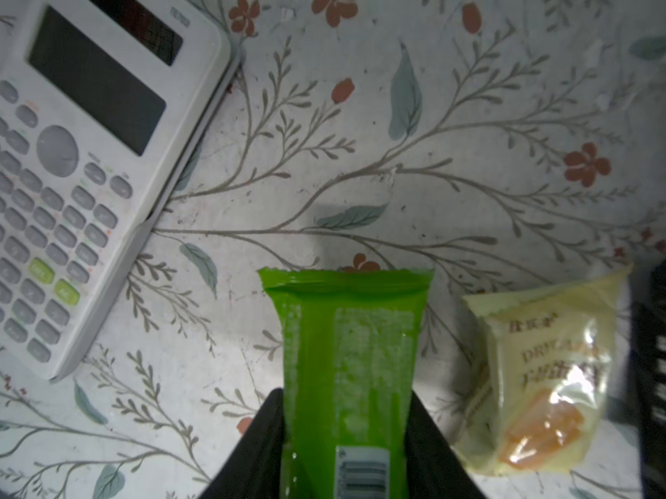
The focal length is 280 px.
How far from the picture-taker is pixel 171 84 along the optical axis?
0.340ft

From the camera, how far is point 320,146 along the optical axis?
0.110m

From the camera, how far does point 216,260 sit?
12.7 cm

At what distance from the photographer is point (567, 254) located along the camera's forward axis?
0.098m

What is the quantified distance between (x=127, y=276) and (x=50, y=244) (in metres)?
0.029

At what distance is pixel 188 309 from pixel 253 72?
100 millimetres

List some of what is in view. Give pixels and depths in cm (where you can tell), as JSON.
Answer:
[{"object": "bright green cookie packet", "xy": [347, 336]}, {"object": "pale yellow packet", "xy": [542, 376], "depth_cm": 8.5}, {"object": "calculator", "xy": [66, 173], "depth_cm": 11.7}]

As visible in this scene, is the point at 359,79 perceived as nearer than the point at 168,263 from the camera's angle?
Yes

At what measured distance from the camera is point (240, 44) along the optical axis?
110 mm

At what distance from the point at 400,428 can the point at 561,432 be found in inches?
2.59

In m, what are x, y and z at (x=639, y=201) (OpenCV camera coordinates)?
(0.106, -0.016, 0.091)

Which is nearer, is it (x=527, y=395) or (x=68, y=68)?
(x=527, y=395)

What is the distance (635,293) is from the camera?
0.313ft

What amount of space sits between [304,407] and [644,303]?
123mm

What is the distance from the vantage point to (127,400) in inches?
5.90

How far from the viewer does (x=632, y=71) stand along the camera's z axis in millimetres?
86

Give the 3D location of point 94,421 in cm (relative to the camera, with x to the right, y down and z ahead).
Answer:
(-12.6, 8.5, 15.7)
